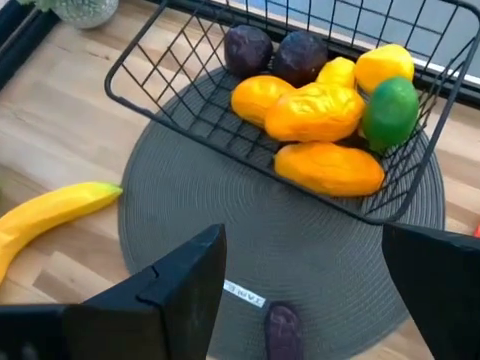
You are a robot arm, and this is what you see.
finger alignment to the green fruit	95 mm right and 12 mm up
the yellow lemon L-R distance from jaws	100 mm right
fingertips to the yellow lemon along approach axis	255 mm
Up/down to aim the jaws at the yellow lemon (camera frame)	Up
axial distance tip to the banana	223 mm
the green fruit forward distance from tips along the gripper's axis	204 mm
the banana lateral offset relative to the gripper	290 mm left
